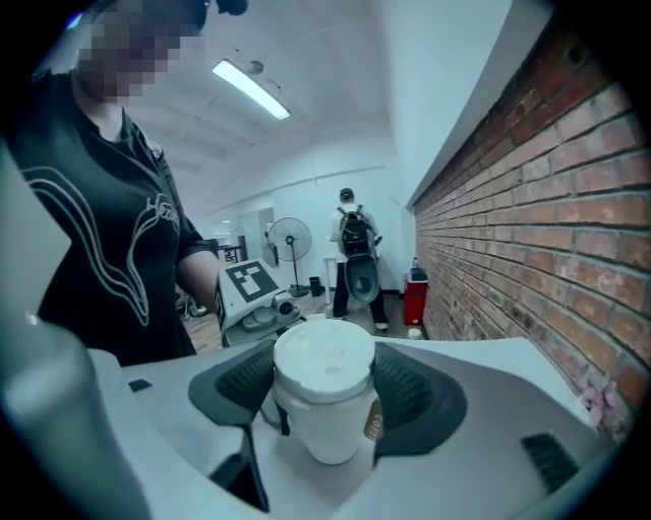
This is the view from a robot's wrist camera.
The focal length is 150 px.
Input: Distance of the broad round lid located at x=326, y=356 from the lens, in cm? No need to be exact. Spell it out.
Output: eight centimetres
Input: Compute the depth of the standing fan located at x=290, y=245 in camera coordinates. Report lengths in cm. No need to be exact. Spell it out.
Output: two hundred sixty-five centimetres
Input: What's the distance to the surface at x=447, y=163 from the camera position, in cm? No need to be exact. Spell it out.
Output: sixty-two centimetres
Input: From the camera, how far is the surface at x=415, y=144, in cm? No need to be exact. Spell it out.
Output: eighty-seven centimetres
Input: is the surface at x=439, y=248 nearer to camera compared to the surface at x=389, y=244
Reply YES or NO.
Output: YES
